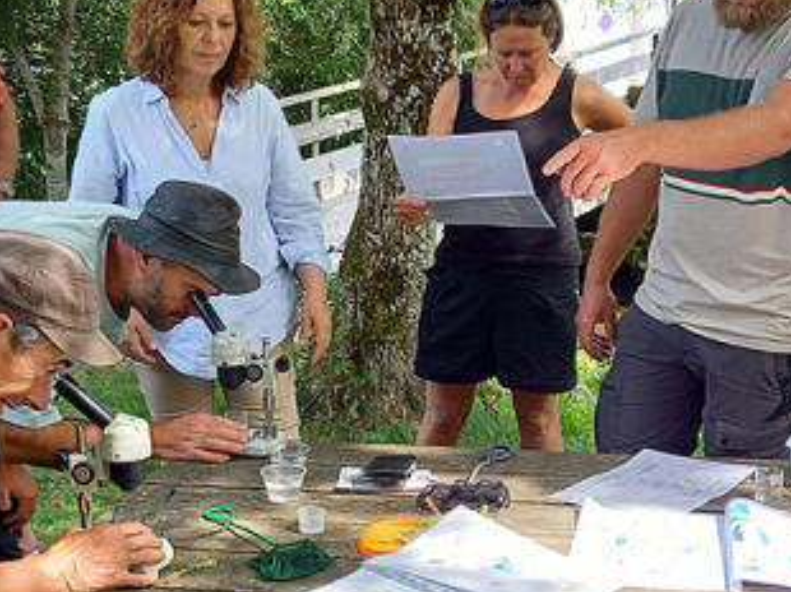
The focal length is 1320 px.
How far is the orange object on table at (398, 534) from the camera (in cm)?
252.0
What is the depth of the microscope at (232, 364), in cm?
284.6
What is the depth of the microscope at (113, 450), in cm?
252.7
